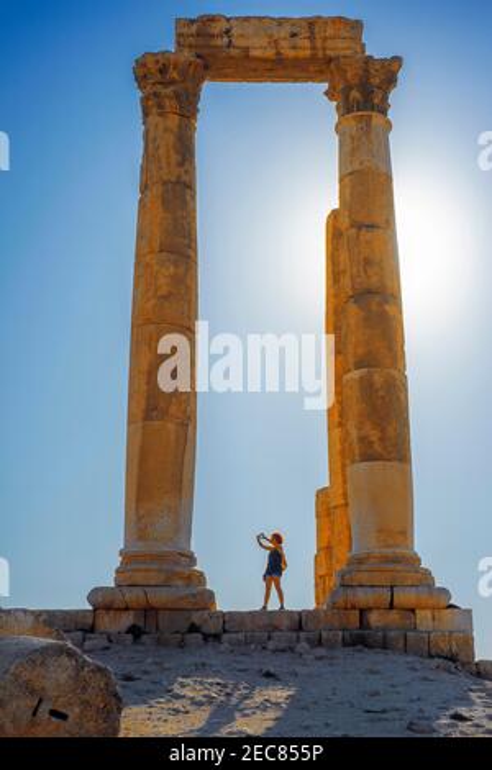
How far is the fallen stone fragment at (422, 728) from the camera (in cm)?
1176.6
